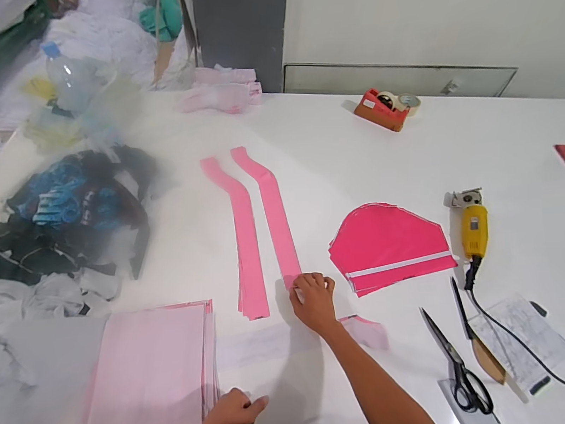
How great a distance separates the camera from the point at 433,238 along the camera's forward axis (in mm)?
795

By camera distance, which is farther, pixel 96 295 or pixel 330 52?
pixel 330 52

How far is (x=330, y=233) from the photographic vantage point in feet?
2.534

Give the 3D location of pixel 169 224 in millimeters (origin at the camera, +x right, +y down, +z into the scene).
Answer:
(-326, 37, 750)

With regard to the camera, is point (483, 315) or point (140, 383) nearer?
point (140, 383)

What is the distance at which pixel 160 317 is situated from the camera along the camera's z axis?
23.20 inches

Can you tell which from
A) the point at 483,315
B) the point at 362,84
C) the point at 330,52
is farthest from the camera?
the point at 362,84

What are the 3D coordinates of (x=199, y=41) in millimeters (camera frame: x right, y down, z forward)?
(-323, -665, 1009)

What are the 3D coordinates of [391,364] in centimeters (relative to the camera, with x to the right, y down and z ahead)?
(25.1, 35.1, 59.4)

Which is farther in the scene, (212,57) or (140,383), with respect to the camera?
(212,57)

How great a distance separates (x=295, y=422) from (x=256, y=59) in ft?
3.839

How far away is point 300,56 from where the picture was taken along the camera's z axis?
125.7 centimetres

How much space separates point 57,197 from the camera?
2.150 feet

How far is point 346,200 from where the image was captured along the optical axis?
1022 millimetres

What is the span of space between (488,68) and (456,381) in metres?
1.603

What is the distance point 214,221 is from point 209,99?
55.7 centimetres

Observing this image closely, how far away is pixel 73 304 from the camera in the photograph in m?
0.588

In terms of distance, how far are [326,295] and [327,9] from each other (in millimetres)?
1213

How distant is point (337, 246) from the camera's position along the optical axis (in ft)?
2.457

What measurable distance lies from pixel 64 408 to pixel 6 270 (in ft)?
1.048

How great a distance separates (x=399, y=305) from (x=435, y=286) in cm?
12.3

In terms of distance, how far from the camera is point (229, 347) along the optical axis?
1.947 ft

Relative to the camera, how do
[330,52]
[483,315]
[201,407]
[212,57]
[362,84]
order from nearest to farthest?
[201,407] < [483,315] < [212,57] < [330,52] < [362,84]
